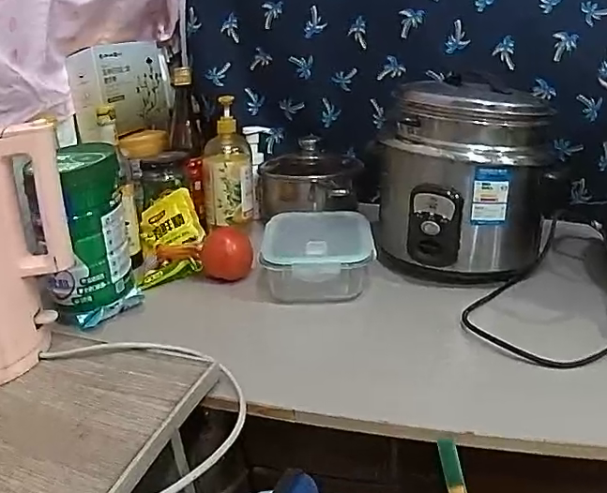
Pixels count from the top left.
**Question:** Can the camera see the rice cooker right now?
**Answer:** yes

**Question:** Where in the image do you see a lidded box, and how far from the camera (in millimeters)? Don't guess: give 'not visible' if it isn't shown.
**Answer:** <316, 256>, 718mm

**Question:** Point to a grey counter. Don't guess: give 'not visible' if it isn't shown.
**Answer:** <438, 368>

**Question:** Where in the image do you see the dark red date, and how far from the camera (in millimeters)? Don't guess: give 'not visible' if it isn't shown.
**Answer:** not visible

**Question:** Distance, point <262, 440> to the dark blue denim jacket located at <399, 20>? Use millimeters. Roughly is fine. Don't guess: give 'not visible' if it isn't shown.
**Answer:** not visible

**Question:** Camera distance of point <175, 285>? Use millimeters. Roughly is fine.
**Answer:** The camera is 818mm from point <175, 285>.

